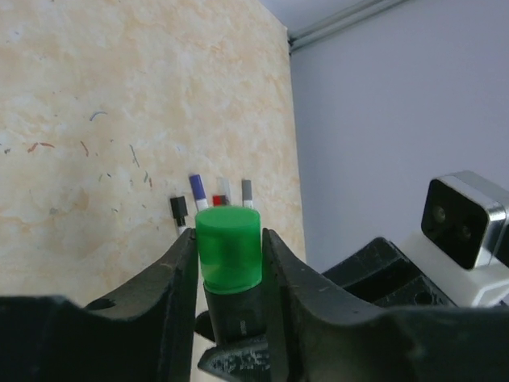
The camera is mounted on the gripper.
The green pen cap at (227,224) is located 1.7 cm from the end effector's fingertips.
